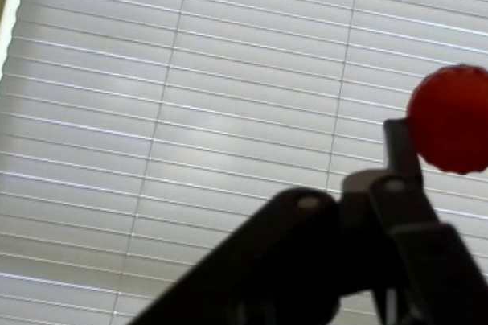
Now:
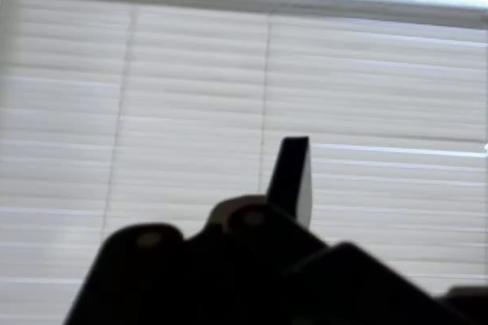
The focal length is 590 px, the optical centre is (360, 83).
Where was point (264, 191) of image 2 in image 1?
[348, 65]
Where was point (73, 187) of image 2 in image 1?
[134, 32]
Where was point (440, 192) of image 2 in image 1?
out of view
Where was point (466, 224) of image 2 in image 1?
out of view
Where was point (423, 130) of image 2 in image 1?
out of view
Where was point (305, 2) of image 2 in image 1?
out of view
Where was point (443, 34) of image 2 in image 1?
out of view
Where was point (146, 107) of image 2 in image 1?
out of view
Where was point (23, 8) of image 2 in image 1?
out of view
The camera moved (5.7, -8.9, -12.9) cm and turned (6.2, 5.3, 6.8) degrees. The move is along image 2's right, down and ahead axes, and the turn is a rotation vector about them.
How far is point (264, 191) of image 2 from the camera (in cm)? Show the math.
Match in image 1: (348, 65)
Lens distortion: small
Without the rotation = (348, 65) rotated by (-6.2, -5.3, -6.8) degrees = (295, 134)
Disparity in y = 134 − 191 = -57 px
Pixels from centre = 134 − 83 = 51 px
Depth = (focal length × move down − pixels from centre × move ahead) / disparity = (590 × (-8.9) − 51 × (-12.9)) / (-57) = (-5251 − (-657.9)) / (-57) = -4593.1 / (-57) = 80.6 cm
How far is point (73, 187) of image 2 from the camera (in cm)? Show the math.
Match in image 1: (134, 32)
Lens distortion: small
Without the rotation = (134, 32) rotated by (-6.2, -5.3, -6.8) degrees = (68, 127)
Disparity in y = 127 − 187 = -60 px
Pixels from centre = 127 − 83 = 44 px
Depth = (focal length × move down − pixels from centre × move ahead) / disparity = (590 × (-8.9) − 44 × (-12.9)) / (-60) = (-5251 − (-567.6)) / (-60) = -4683.4 / (-60) = 78.1 cm
